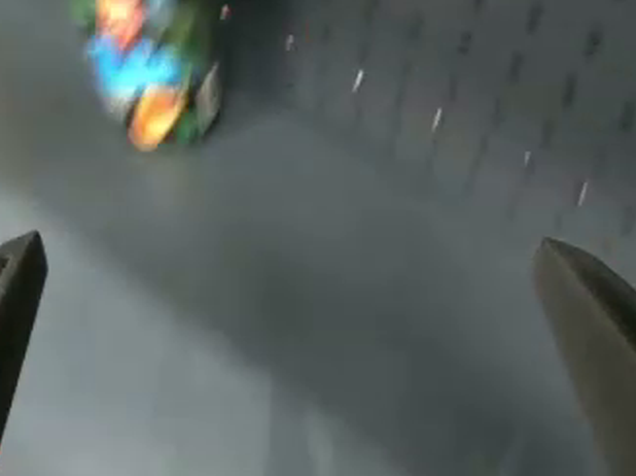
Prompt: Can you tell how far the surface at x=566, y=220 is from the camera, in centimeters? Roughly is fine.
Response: 34

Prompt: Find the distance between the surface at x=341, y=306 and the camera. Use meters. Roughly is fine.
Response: 0.34

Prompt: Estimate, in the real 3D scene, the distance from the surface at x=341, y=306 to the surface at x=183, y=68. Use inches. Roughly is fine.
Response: 6

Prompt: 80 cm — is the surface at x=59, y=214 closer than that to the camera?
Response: Yes.

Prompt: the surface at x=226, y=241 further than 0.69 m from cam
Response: No.

